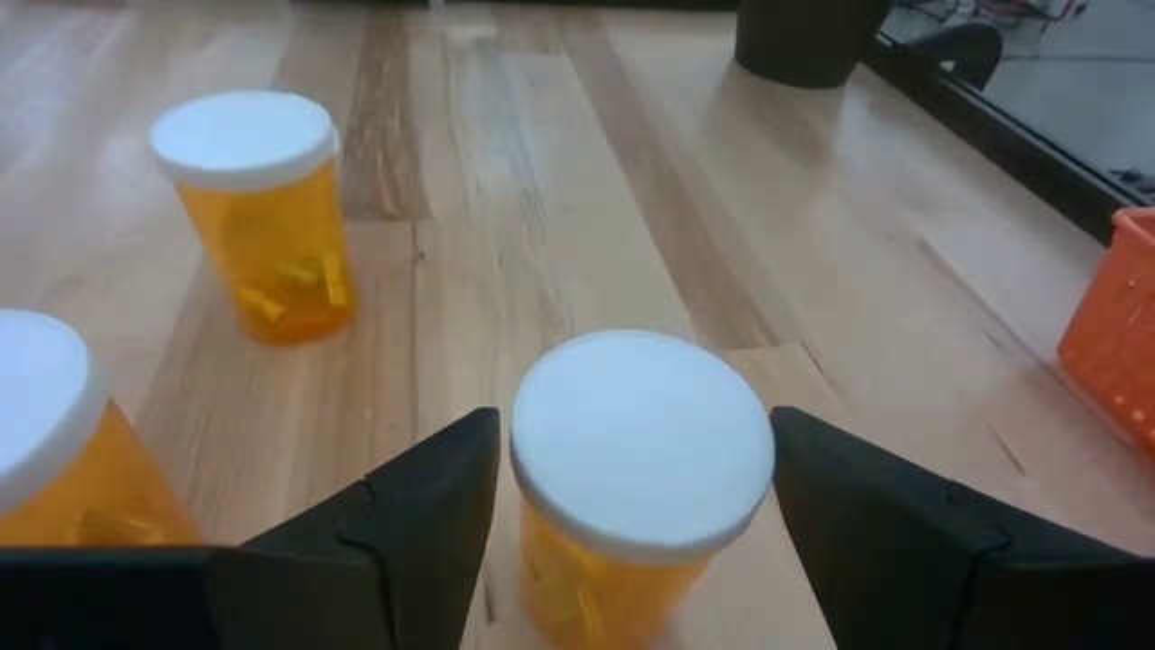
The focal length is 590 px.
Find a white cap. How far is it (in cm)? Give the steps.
Pixel: (643, 439)
Endpoints: (511, 446), (773, 446)
Apparent size = 773 - 511 = 262 px
Actual size ≈ 4.4 cm
Depth = focal length × actual size / apparent size = 590 × 4.4 / 262 = 9.9 cm
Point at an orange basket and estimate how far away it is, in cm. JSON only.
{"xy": [1108, 340], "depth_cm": 19.5}
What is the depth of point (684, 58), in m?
0.405
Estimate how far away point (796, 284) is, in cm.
23.9
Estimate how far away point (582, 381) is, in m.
0.106
